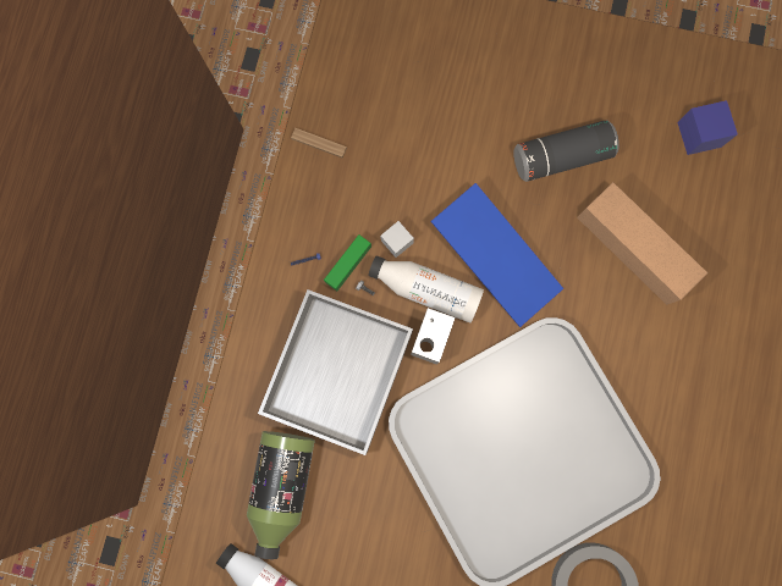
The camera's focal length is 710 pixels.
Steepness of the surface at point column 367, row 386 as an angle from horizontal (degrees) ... 0
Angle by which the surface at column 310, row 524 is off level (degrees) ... 0
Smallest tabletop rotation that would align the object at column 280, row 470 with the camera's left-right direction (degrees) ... 81
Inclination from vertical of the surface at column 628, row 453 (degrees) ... 90
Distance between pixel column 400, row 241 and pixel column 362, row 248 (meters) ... 0.05
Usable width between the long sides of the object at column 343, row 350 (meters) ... 0.14
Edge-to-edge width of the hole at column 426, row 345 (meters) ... 0.02
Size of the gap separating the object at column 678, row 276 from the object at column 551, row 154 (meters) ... 0.04
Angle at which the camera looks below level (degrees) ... 81
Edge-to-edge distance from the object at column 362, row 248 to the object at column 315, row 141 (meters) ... 0.12
